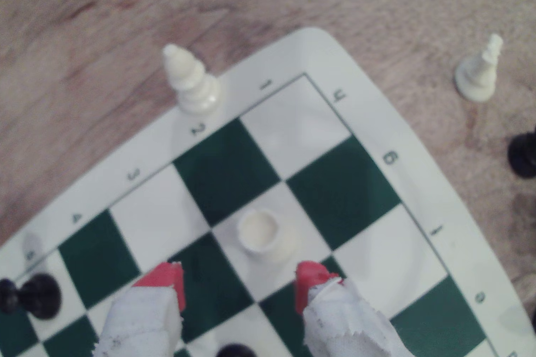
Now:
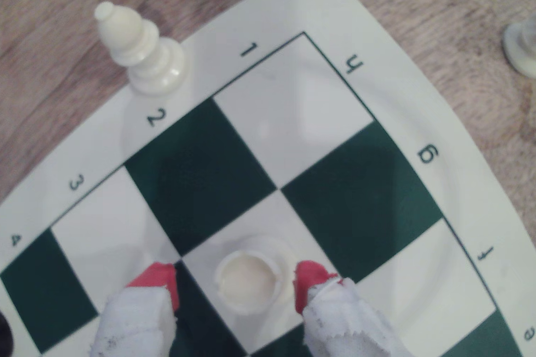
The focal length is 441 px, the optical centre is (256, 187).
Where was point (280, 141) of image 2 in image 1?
[285, 148]
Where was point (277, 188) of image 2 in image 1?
[282, 180]
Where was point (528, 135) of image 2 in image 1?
[472, 145]
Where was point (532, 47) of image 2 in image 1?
[474, 78]
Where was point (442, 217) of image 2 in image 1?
[400, 202]
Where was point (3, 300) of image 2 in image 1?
[58, 268]
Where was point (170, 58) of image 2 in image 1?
[210, 88]
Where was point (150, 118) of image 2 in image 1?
[193, 130]
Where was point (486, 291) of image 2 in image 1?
[438, 259]
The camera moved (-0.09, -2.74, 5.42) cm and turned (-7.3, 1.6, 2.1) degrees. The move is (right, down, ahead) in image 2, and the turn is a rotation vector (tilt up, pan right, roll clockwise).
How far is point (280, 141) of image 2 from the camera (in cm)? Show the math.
In image 1: (285, 148)
Lens distortion: small
Corrected for the turn = (285, 148) rotated by (7.3, -1.6, -2.1) degrees = (271, 90)
Parallax in y = 90 - 141 = -51 px
Pixels from centre = 90 - 187 = -97 px
Depth = (focal length × move down - pixels from centre × move ahead) / parallax = (441 × (-2.74) - (-97) × 5.42) / (-51) = (-1208.34 - (-525.74)) / (-51) = -682.6 / (-51) = 13.4 cm
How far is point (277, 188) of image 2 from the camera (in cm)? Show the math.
In image 1: (282, 180)
Lens distortion: small
Corrected for the turn = (282, 180) rotated by (7.3, -1.6, -2.1) degrees = (269, 123)
Parallax in y = 123 - 188 = -65 px
Pixels from centre = 123 - 187 = -64 px
Depth = (focal length × move down - pixels from centre × move ahead) / parallax = (441 × (-2.74) - (-64) × 5.42) / (-65) = (-1208.34 - (-346.88)) / (-65) = -861.46 / (-65) = 13.3 cm
